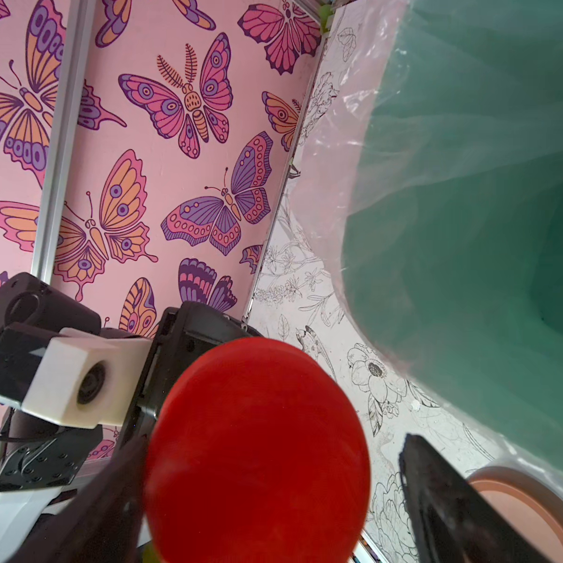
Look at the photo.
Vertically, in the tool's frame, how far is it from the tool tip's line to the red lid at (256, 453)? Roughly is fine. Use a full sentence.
Measured in the wrist cam image, the red lid at (256, 453)'s vertical distance from the end effector's aim line is 1 cm up.
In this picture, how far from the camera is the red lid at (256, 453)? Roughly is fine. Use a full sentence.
Along the camera's viewing axis, the red lid at (256, 453) is 8 cm out.
